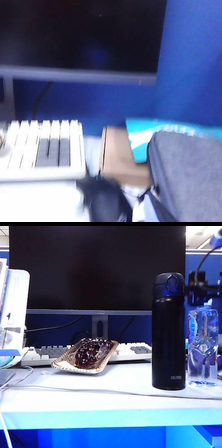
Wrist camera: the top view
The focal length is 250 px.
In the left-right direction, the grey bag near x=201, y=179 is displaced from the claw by 0.15 meters right.
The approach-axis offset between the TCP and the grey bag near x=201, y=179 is 0.14 meters.
